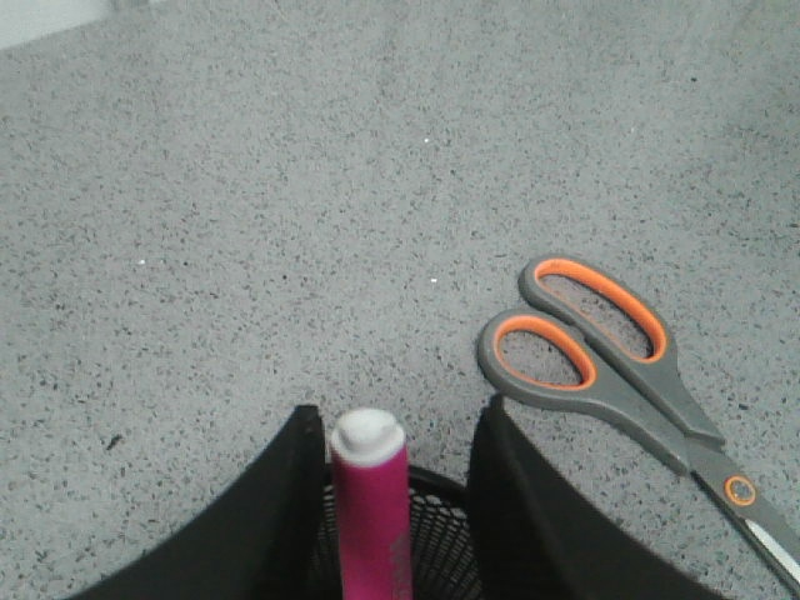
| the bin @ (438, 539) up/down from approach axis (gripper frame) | 38 mm down. |
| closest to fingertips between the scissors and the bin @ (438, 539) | The bin. |
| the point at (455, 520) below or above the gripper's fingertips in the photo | Below. |
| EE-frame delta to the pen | 5 mm to the left; 17 mm down; 2 mm forward. |
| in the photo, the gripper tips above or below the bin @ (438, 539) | Above. |
